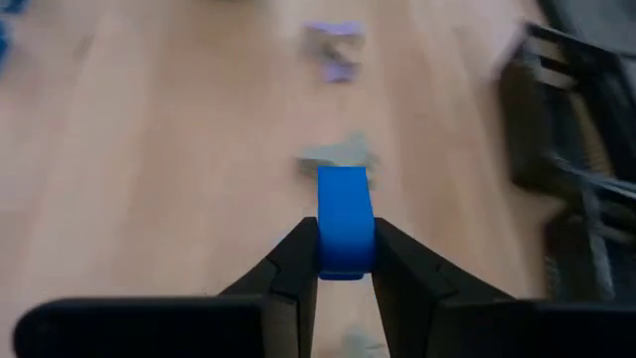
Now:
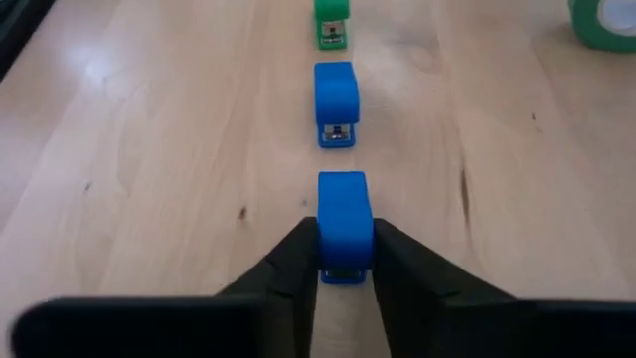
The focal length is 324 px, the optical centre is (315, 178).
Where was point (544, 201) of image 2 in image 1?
[126, 56]
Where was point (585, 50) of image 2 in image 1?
out of view
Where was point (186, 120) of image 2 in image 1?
out of view
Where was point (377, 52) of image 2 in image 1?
out of view
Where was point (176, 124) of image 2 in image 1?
out of view
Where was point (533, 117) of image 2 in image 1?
[147, 19]
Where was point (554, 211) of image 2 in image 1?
[129, 61]
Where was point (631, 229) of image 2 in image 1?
[164, 72]
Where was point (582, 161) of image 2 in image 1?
[160, 42]
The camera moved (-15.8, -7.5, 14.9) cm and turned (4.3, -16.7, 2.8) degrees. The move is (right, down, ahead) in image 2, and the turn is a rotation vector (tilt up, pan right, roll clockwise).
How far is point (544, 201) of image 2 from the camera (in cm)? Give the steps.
Same point in image 1: (126, 56)
Lens distortion: small
Corrected for the turn = (126, 56) rotated by (-4.3, 16.7, -2.8) degrees = (235, 101)
Parallax in x = 235 - 544 = -309 px
Pixels from centre = 235 - 315 = -80 px
Depth = (focal length * move right - pixels from centre * move ahead) / parallax = (324 * (-15.8) - (-80) * 14.9) / (-309) = (-5119.2 - (-1192)) / (-309) = -3927.2 / (-309) = 12.7 cm
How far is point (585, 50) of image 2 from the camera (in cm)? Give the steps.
Same point in image 1: out of view, so can't triangulate
Estimated depth: about 16.1 cm
